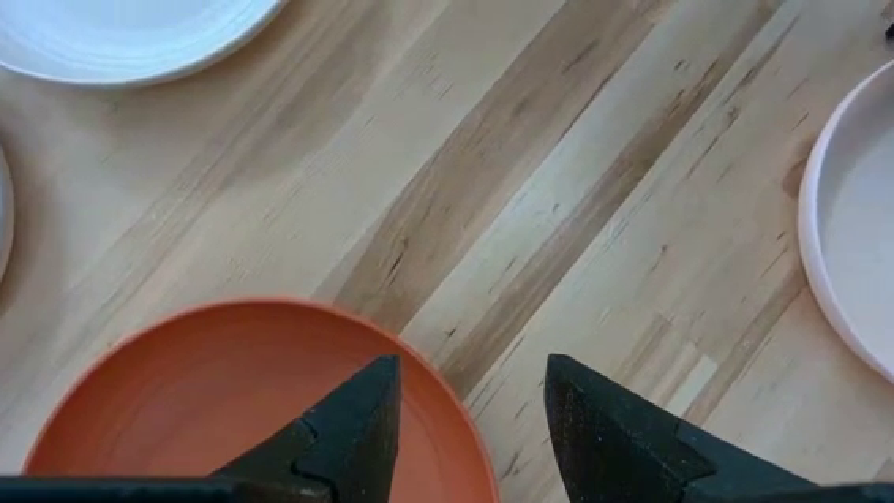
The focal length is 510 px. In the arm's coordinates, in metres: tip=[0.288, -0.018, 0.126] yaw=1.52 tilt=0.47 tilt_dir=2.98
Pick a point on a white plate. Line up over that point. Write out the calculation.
White plate: pixel (84, 41)
Spot straight below the gripper: (438, 363)
Error right in the picture ≈ -0.171 m
Error up in the picture ≈ 0.153 m
Picture right, in the arm's axes = (cos(yaw), sin(yaw)) = (cos(1.52), sin(1.52)) = (0.051, 0.999)
Picture up, in the arm's axes = (-sin(yaw), cos(yaw)) = (-0.999, 0.051)
Move = error right * picture right + error up * picture up = -0.171 * (0.051, 0.999) + 0.153 * (-0.999, 0.051) = (-0.162, -0.163) m
New position = tip + move = (0.288, -0.018) + (-0.162, -0.163) = (0.126, -0.181) m
Distance to move = sqrt((-0.162)^2 + (-0.163)^2) = 0.230 m
Already lined up (within 0.02 m)? 0.230 >= 0.02, so no
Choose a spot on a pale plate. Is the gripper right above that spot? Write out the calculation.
Pale plate: pixel (866, 208)
Spot straight below the gripper: (438, 363)
Error right in the picture ≈ 0.223 m
Error up in the picture ≈ 0.078 m
Picture right, in the arm's axes = (cos(yaw), sin(yaw)) = (cos(1.52), sin(1.52)) = (0.051, 0.999)
Picture up, in the arm's axes = (-sin(yaw), cos(yaw)) = (-0.999, 0.051)
Move = error right * picture right + error up * picture up = 0.223 * (0.051, 0.999) + 0.078 * (-0.999, 0.051) = (-0.067, 0.227) m
New position = tip + move = (0.288, -0.018) + (-0.067, 0.227) = (0.221, 0.209) m
Distance to move = sqrt((-0.067)^2 + 0.227^2) = 0.237 m
Lined up (within 0.02 m)? 0.237 >= 0.02, so no
